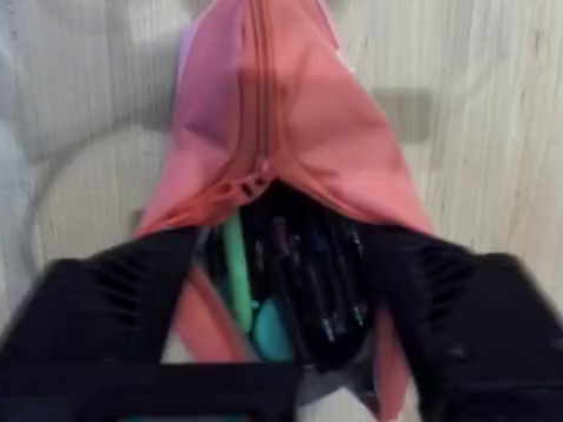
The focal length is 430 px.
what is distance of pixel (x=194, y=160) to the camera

19.0 centimeters.

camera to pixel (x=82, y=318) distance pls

13.5 centimeters.

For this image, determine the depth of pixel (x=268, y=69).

18.1 centimeters.

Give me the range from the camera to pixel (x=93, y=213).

24.8 centimeters.

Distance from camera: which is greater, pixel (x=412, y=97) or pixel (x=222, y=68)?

Pixel (x=412, y=97).

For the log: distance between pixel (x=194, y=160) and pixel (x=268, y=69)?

5.1 centimeters.

